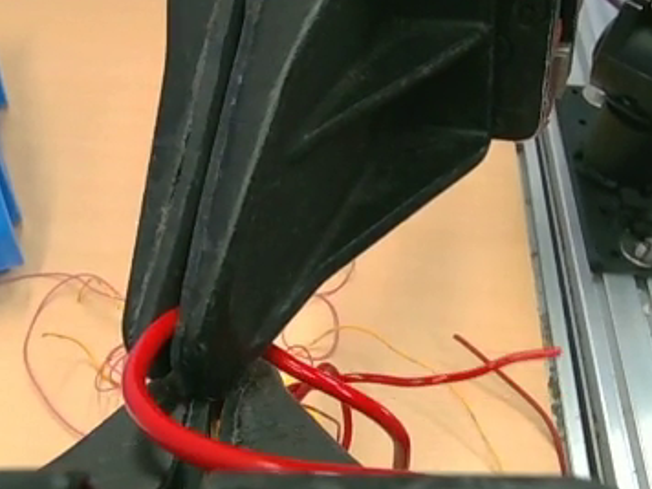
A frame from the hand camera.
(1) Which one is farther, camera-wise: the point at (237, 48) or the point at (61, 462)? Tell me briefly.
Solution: The point at (237, 48) is more distant.
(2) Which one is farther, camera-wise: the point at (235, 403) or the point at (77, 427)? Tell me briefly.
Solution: The point at (77, 427) is more distant.
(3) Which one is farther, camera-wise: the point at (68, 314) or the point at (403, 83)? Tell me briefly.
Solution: The point at (68, 314) is more distant.
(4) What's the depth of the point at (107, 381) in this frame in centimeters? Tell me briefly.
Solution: The camera is 42.4 centimetres from the point at (107, 381).
